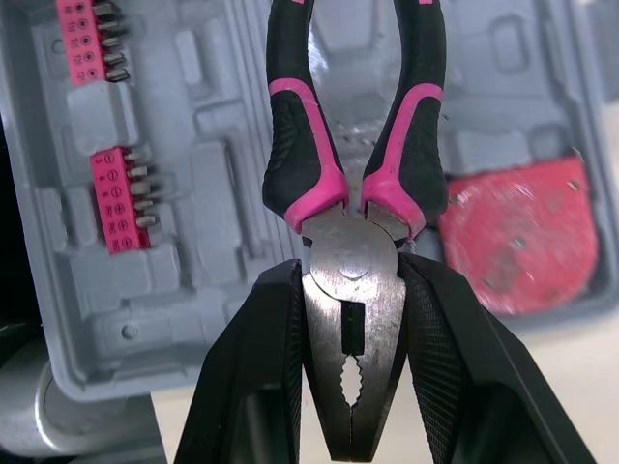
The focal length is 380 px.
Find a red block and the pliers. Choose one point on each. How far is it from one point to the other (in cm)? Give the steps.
Red block: at (513, 242), depth ~ 14.8 cm
Pliers: at (350, 253), depth ~ 8.6 cm
Difference in the image plane ~ 7.0 cm
Depth difference = 14.8 - 8.6 = 6.2 cm
Distance = sqrt(difference in the image plane**2 + depth difference**2) = sqrt(7.0**2 + 6.2**2) = 9.4 cm
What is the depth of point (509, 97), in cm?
15.7
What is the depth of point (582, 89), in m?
0.148
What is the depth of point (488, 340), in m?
0.062
